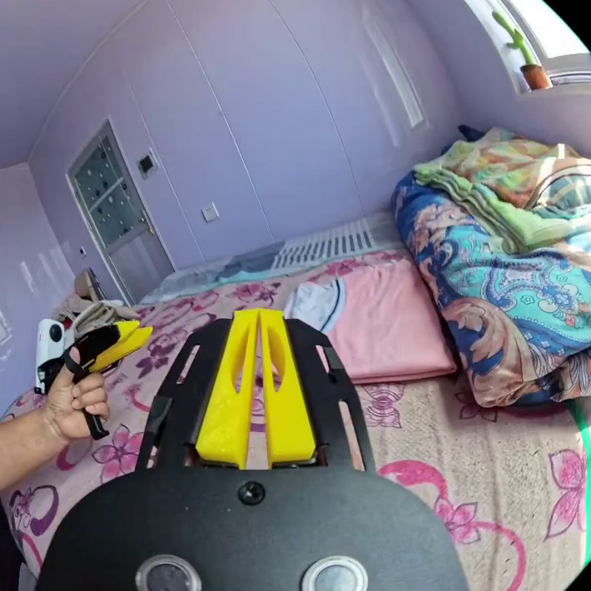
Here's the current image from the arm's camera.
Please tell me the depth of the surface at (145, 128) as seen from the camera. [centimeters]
126.3
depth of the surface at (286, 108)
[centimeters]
112.7
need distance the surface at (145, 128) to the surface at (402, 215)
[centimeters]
180.1
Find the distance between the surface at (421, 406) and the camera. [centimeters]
27.9
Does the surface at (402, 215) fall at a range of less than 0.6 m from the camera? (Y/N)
N
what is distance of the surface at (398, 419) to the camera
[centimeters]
27.4
